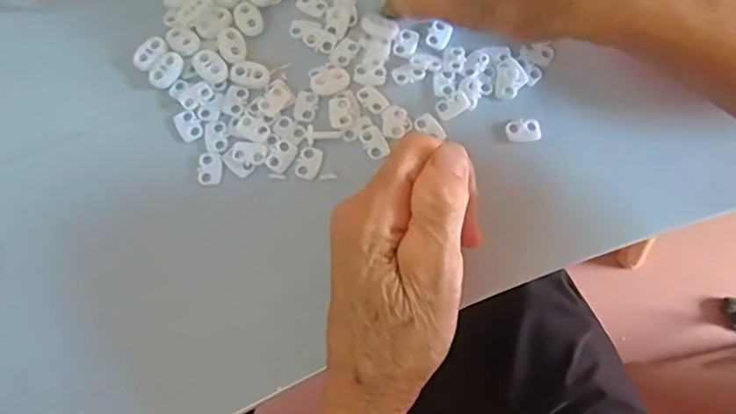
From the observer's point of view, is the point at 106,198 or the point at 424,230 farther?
the point at 106,198

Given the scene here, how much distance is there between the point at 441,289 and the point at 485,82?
146 mm

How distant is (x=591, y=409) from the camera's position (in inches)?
15.72

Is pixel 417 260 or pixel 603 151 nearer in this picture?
pixel 417 260

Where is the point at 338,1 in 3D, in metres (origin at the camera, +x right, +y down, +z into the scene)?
(-0.017, -0.121, 0.331)

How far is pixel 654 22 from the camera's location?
229mm

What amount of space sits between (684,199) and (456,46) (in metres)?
0.149

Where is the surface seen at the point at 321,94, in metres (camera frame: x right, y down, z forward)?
(-0.026, -0.062, 0.312)

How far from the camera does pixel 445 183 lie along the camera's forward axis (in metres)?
0.222

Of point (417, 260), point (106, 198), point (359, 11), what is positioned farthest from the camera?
point (359, 11)

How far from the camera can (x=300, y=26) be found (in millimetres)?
326

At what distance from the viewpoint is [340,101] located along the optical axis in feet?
1.017

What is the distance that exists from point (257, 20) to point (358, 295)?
0.606 ft

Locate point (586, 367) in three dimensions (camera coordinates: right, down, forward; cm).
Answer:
(16.0, 11.7, 41.2)

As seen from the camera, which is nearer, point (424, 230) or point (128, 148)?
point (424, 230)

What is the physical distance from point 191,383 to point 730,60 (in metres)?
0.275

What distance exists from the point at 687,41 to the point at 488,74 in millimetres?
108

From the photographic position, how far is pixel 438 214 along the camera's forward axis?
0.220 metres

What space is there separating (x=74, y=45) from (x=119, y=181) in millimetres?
90

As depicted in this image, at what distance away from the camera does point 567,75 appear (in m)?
0.320

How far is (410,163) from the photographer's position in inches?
9.16

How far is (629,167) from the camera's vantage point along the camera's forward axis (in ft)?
1.001

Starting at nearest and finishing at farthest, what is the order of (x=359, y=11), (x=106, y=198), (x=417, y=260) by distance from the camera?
(x=417, y=260) < (x=106, y=198) < (x=359, y=11)
